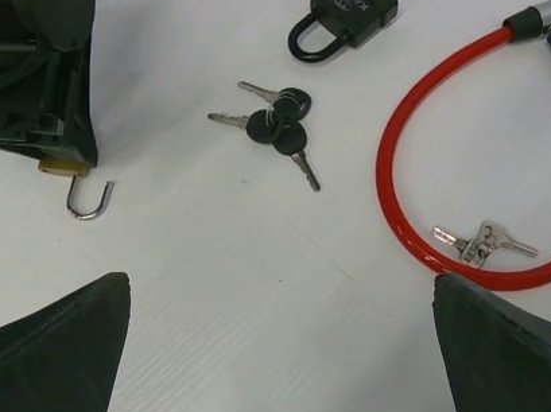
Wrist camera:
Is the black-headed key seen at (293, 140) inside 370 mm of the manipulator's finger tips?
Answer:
Yes.
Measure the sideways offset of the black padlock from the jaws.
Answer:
Right by 55 mm.
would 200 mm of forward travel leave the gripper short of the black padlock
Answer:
Yes.
